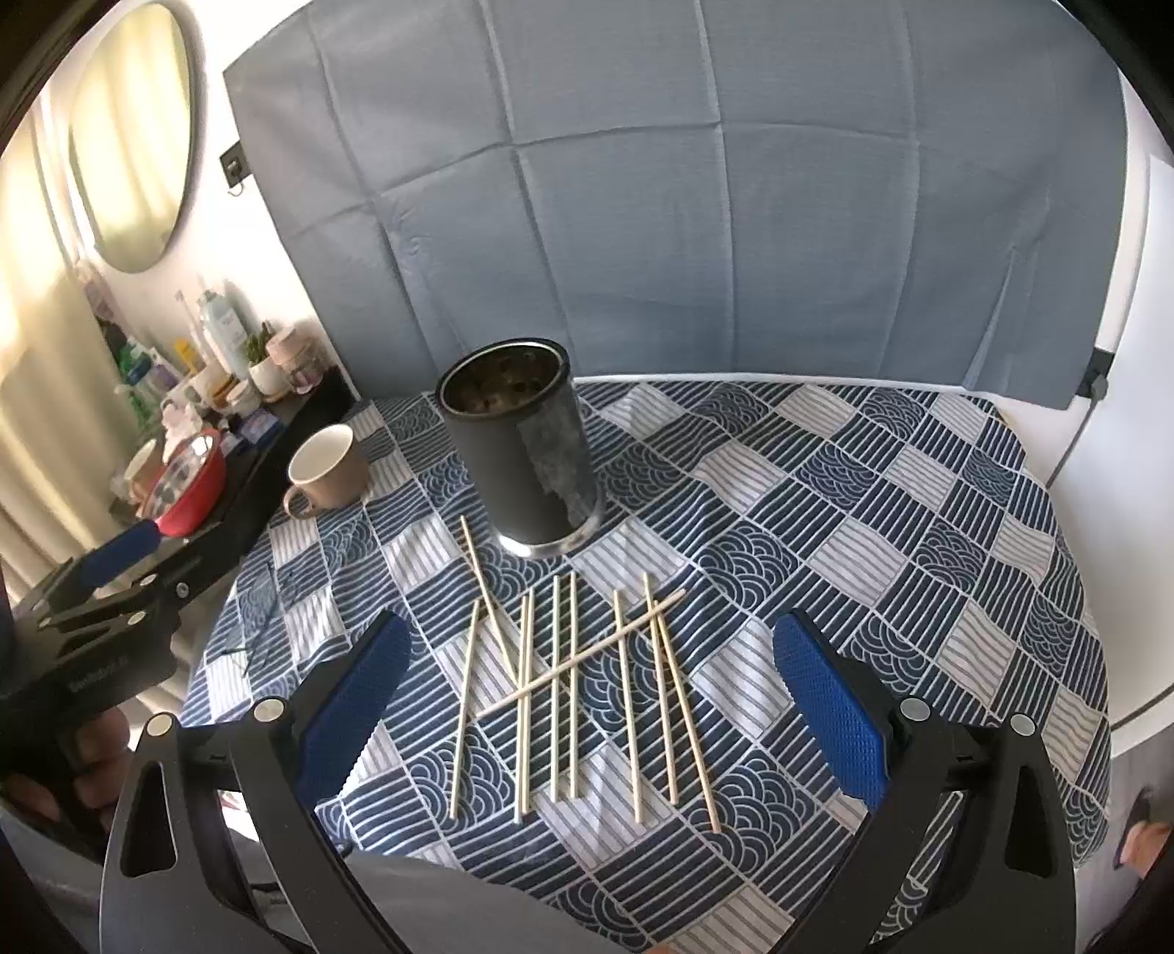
Prompt: How much length does the dark holder near (491, 395) have? Reply in plain English.
Response: 19.7 cm end to end.

Prompt: How wide does the hand have to open to take the dark holder near (491, 395)? Reply in plain English.
Response: Probably around 9.8 cm.

Prompt: Depth estimate for the thicker pale chopstick near (458, 756), please. Reply in plain English.
Response: About 29.4 cm from the camera.

Prompt: the depth at the beige mug near (328, 472)? Reply in plain English.
Response: 45.7 cm or so.

Prompt: Give me the depth of the small potted plant near (266, 376). Reply in plain English.
Response: 58.9 cm, roughly.

